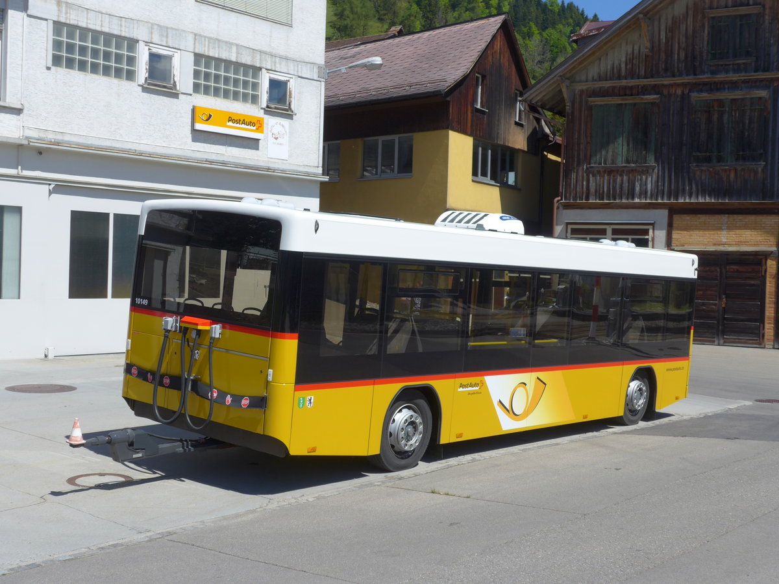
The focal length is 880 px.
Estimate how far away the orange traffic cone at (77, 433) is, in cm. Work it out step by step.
Edge pixels: (74, 419), (82, 445)
True size ~ 23.5 cm
Size in the image = sqrt((82 - 74)**2 + (445 - 419)**2) = 27 px
Depth = focal length * true size / size in the image = 880 * 23.5 / 27 = 765.9 cm
